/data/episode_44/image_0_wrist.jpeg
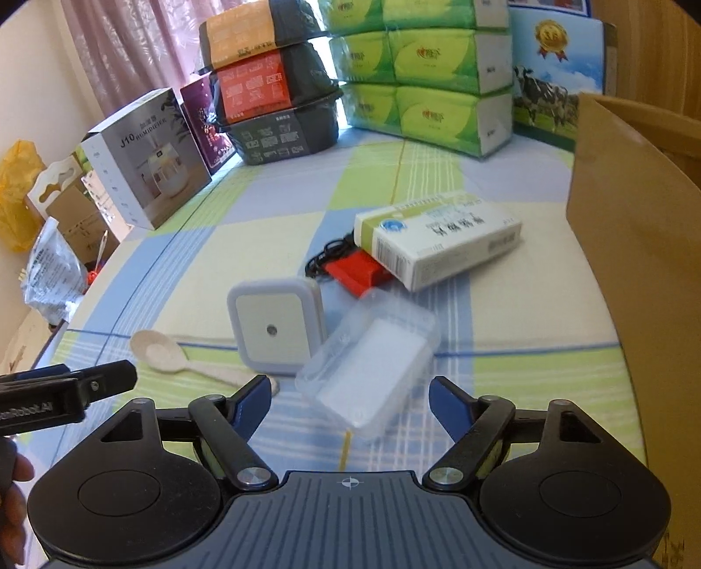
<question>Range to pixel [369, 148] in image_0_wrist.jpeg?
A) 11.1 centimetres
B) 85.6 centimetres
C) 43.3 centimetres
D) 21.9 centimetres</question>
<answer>C) 43.3 centimetres</answer>
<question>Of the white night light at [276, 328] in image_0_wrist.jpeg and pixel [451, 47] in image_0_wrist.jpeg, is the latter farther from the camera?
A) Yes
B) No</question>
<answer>A) Yes</answer>
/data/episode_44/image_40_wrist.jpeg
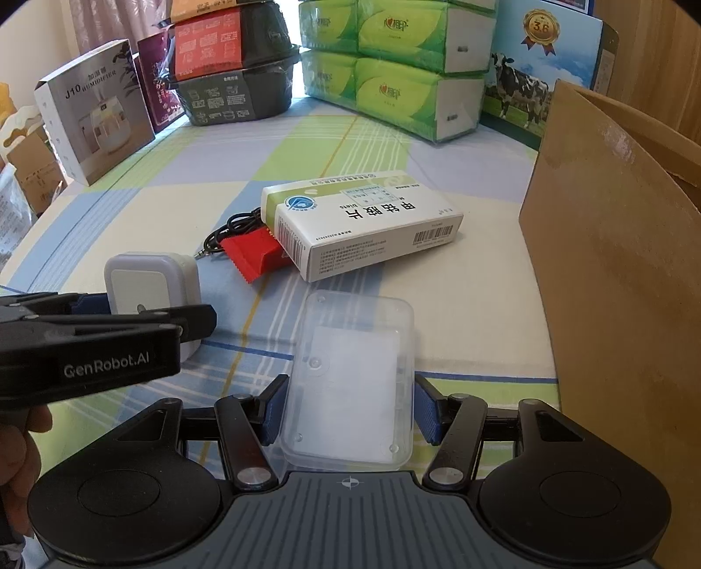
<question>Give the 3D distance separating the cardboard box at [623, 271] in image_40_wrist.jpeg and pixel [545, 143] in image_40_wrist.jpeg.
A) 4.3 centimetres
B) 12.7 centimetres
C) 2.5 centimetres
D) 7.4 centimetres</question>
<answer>B) 12.7 centimetres</answer>
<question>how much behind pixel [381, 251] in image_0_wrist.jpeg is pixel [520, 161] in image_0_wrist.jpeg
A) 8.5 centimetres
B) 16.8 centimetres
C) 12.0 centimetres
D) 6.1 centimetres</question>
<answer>C) 12.0 centimetres</answer>
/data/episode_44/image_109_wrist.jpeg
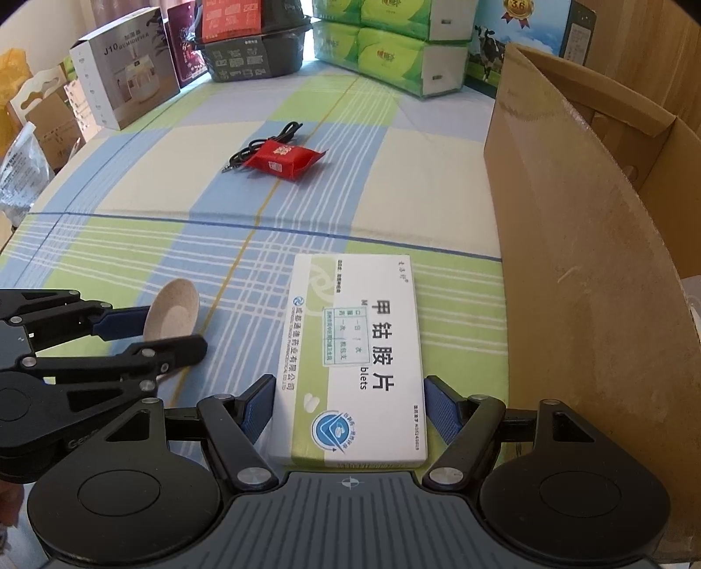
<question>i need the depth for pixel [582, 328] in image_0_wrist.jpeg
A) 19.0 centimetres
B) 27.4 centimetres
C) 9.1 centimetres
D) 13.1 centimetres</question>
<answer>A) 19.0 centimetres</answer>
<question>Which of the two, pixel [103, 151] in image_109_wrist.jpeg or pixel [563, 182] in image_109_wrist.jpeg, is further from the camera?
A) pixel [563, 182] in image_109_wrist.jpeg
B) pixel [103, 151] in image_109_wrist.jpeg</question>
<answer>B) pixel [103, 151] in image_109_wrist.jpeg</answer>
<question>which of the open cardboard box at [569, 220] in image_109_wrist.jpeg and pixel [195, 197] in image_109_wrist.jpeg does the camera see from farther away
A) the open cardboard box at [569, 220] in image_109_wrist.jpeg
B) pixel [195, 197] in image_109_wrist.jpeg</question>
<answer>B) pixel [195, 197] in image_109_wrist.jpeg</answer>
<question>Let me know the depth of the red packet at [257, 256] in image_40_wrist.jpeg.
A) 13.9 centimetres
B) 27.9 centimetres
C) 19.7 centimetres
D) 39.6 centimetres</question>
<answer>C) 19.7 centimetres</answer>
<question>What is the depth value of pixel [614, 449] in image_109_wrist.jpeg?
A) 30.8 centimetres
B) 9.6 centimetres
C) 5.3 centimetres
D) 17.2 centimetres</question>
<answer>C) 5.3 centimetres</answer>
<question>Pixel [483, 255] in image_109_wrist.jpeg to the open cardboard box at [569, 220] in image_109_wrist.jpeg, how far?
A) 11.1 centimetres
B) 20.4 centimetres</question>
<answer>A) 11.1 centimetres</answer>
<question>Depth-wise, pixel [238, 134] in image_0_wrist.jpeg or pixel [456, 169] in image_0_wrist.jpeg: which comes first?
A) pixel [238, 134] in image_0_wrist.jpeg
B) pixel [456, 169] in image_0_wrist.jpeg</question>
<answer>B) pixel [456, 169] in image_0_wrist.jpeg</answer>
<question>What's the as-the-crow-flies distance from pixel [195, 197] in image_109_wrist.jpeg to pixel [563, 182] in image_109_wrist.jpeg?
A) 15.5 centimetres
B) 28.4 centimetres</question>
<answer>B) 28.4 centimetres</answer>
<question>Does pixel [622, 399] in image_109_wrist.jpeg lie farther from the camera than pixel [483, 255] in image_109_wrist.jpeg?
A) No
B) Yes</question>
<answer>A) No</answer>
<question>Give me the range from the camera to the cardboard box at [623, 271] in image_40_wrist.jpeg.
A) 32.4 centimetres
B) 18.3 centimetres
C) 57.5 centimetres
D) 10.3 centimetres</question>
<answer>D) 10.3 centimetres</answer>
